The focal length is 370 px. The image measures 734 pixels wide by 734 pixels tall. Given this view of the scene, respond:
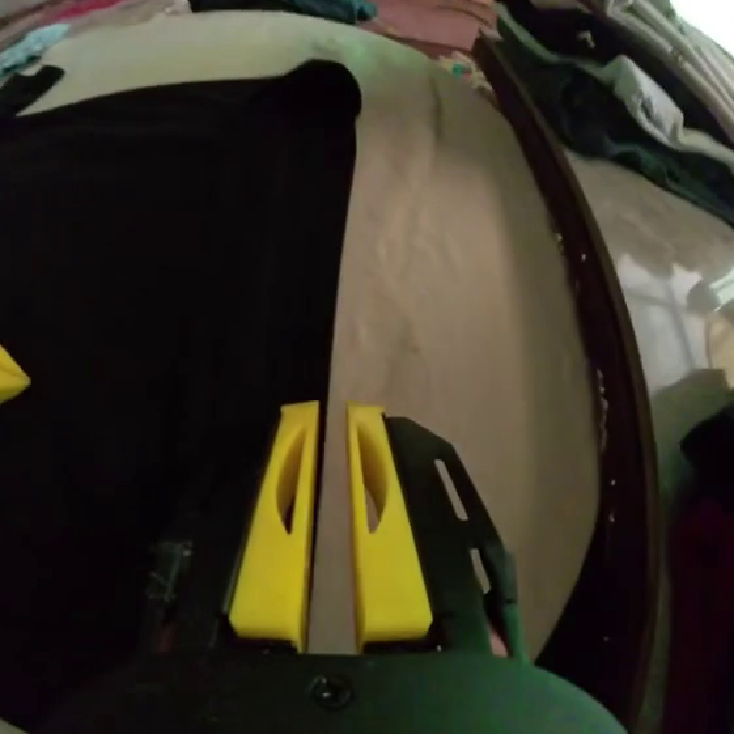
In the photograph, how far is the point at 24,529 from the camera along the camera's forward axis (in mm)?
160

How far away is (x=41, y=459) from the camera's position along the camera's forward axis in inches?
7.08

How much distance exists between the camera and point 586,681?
0.584ft

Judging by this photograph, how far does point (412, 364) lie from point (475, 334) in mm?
56

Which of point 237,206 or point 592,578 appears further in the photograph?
point 237,206

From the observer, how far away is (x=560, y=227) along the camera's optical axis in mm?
306

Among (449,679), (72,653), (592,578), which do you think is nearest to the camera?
(449,679)

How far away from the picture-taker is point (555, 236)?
1.035 feet

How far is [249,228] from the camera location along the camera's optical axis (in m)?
0.266

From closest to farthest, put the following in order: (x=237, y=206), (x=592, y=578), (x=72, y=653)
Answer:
(x=72, y=653) → (x=592, y=578) → (x=237, y=206)

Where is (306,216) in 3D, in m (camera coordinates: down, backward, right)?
(-0.120, -0.277, -0.045)

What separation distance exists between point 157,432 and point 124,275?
0.422ft

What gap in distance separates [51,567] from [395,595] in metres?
0.245

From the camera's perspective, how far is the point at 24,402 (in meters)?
0.190

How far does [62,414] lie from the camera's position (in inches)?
7.61

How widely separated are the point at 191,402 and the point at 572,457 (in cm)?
26.6

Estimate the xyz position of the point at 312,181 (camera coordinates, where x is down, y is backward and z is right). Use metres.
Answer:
(-0.160, -0.293, -0.044)

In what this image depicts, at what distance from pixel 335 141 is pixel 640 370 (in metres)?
0.317

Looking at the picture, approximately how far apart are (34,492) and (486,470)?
1.008 ft

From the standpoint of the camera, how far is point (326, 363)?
23.5 cm

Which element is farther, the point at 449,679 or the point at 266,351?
the point at 266,351

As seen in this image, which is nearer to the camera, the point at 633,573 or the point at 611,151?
the point at 633,573

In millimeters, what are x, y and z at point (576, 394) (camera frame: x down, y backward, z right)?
(17, -259, 162)
